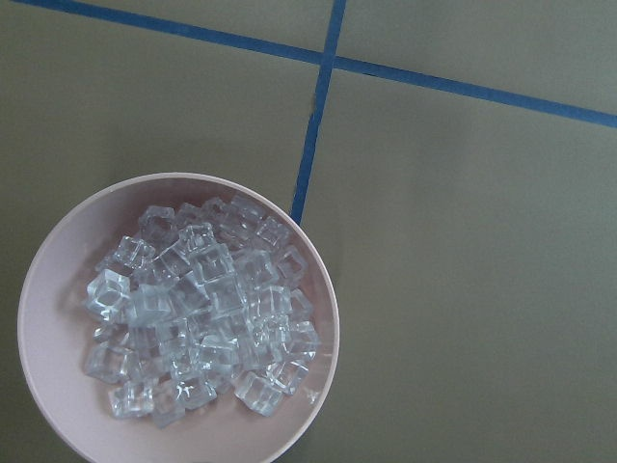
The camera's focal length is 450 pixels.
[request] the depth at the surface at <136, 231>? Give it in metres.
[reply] ~0.330 m
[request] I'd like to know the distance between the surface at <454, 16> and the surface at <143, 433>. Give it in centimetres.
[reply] ~40.4 cm
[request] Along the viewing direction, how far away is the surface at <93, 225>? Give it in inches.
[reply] ~11.7 in
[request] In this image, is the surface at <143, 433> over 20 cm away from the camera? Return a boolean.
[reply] True
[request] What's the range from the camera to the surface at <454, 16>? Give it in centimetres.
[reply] ~36.7 cm
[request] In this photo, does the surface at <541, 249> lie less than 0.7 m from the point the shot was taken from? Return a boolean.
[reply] True
